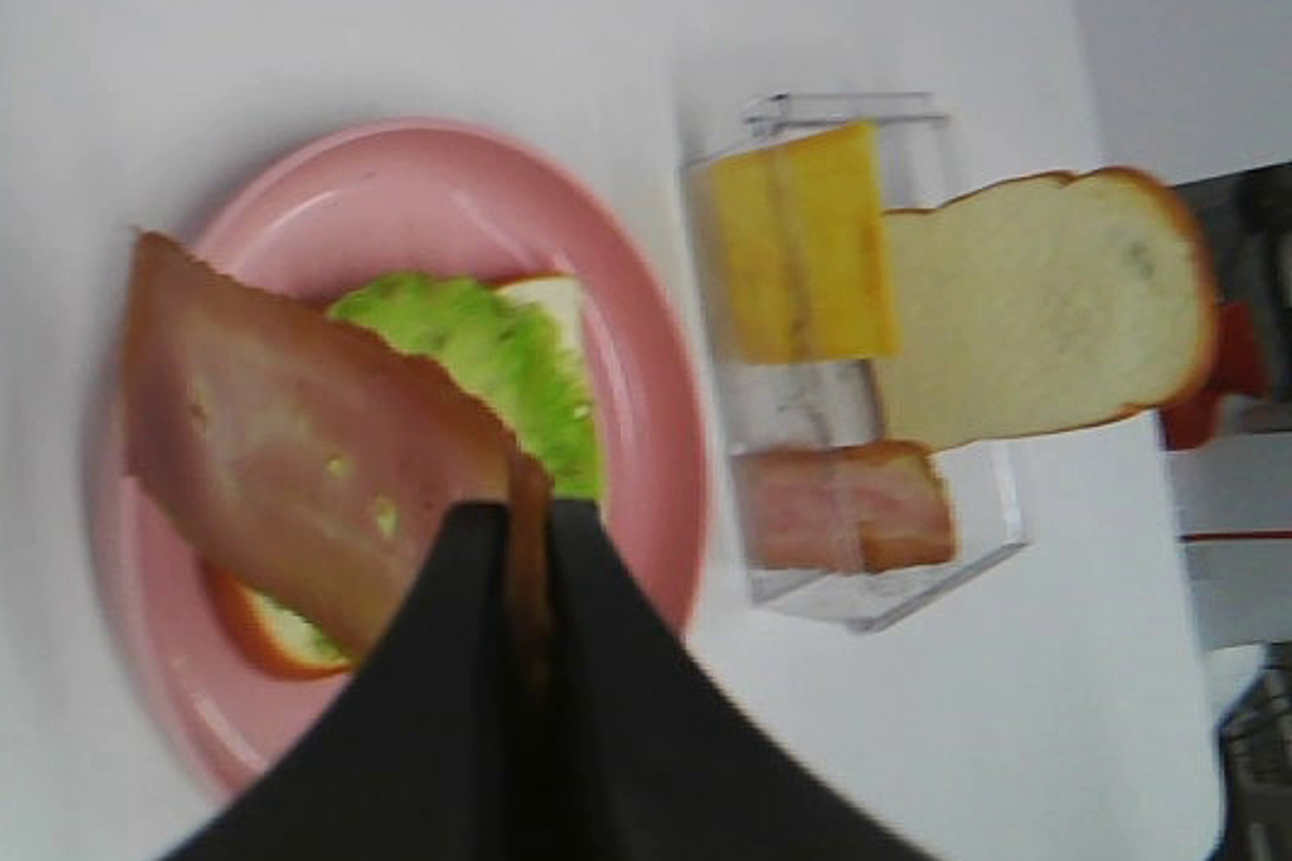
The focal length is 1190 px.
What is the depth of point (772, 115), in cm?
44.4
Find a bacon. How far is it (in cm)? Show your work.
Pixel: (847, 508)
Edges: (841, 449), (849, 570)
Size in the image = √((849 − 841)² + (570 − 449)²) = 121 px
Actual size ≈ 4.3 cm
Distance = focal length × actual size ÷ size in the image = 1190 × 4.3 ÷ 121 = 42.3 cm
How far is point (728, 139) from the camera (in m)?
0.501
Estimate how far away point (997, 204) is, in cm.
49.1
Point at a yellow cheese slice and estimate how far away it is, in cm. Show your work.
Pixel: (798, 204)
Edges: (789, 144), (814, 359)
Size in the image = √((814 − 789)² + (359 − 144)²) = 216 px
Actual size ≈ 7.8 cm
Distance = focal length × actual size ÷ size in the image = 1190 × 7.8 ÷ 216 = 43.0 cm
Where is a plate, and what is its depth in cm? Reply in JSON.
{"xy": [444, 197], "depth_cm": 38.0}
